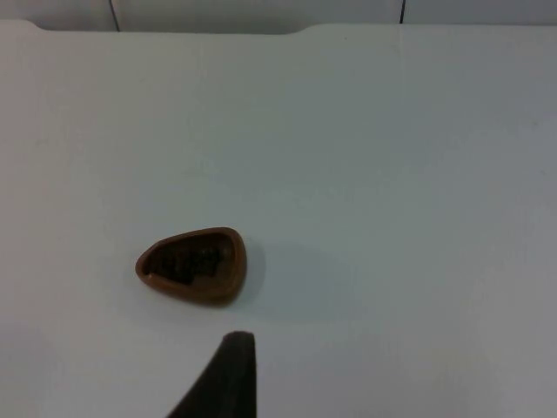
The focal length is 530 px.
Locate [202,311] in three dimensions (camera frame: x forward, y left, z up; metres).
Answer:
(0.448, 0.063, -0.074)

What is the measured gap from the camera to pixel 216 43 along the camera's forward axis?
0.711 metres

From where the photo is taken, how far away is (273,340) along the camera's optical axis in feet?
1.404

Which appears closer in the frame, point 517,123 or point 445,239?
point 445,239

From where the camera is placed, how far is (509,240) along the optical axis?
1.584 ft

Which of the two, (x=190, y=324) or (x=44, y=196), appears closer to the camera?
(x=190, y=324)

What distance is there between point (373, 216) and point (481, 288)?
116 millimetres

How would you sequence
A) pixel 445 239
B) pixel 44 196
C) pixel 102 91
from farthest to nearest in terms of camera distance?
pixel 102 91, pixel 44 196, pixel 445 239

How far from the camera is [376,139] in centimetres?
57.8

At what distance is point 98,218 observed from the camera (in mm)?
521

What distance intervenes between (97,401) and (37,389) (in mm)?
50

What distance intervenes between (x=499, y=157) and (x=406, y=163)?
9.6 centimetres

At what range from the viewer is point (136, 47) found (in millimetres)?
713

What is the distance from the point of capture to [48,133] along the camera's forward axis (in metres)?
0.606

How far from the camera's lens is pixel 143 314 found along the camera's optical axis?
44.9 cm

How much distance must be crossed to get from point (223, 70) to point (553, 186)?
40.2 centimetres

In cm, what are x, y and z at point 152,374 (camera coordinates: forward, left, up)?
(41.4, 9.7, -11.6)

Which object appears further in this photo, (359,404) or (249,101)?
(249,101)

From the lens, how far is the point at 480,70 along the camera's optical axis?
0.650 m

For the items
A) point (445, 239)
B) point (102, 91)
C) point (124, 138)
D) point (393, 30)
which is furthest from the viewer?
point (393, 30)

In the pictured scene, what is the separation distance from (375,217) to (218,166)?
6.82 inches

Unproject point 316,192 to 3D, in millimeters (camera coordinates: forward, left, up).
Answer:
(531, -39, 32)

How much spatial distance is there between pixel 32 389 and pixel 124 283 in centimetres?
10.9
